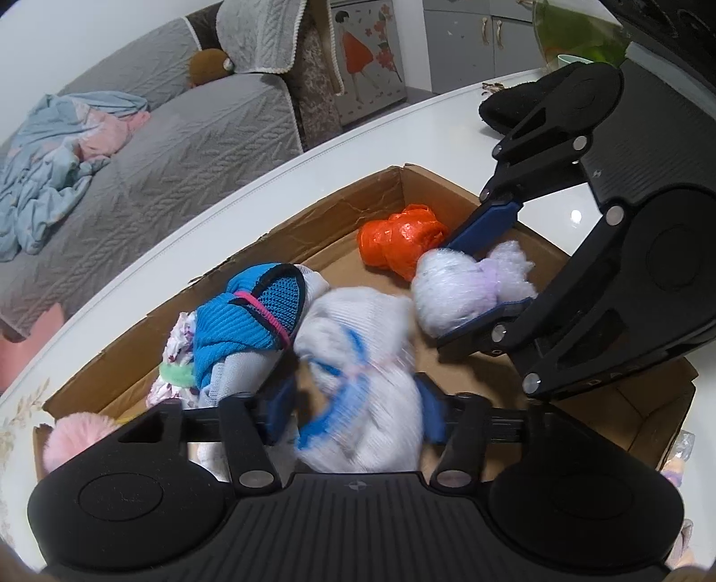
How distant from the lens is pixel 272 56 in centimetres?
75.6

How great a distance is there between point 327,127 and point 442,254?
1.108 metres

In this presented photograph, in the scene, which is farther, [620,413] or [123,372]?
[123,372]

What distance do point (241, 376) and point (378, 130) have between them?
1.046 feet

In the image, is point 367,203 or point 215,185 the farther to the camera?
point 215,185

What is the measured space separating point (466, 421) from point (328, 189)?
25.3 centimetres

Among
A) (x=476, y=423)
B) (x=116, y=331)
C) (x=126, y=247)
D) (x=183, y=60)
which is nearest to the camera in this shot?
(x=476, y=423)

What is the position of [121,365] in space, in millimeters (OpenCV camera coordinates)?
(-151, 41, 173)

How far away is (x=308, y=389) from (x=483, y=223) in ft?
0.412

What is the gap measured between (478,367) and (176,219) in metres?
0.967

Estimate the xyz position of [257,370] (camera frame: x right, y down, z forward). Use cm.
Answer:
(-4.6, 3.1, 14.9)

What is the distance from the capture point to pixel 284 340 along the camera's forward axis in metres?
0.164

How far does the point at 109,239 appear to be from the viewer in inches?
29.45

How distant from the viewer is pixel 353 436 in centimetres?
11.6

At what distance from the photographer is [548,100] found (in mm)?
119

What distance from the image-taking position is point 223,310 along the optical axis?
0.500 feet

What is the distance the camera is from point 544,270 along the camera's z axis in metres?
0.154

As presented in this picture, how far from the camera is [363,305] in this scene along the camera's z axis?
0.489 feet

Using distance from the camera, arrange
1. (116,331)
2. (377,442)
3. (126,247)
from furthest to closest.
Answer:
(126,247) → (116,331) → (377,442)

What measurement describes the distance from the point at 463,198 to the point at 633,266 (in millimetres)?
122

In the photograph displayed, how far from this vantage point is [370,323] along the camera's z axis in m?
0.143

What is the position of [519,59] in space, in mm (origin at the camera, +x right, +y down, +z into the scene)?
(590, -884, 865)

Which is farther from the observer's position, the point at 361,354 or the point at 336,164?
the point at 336,164
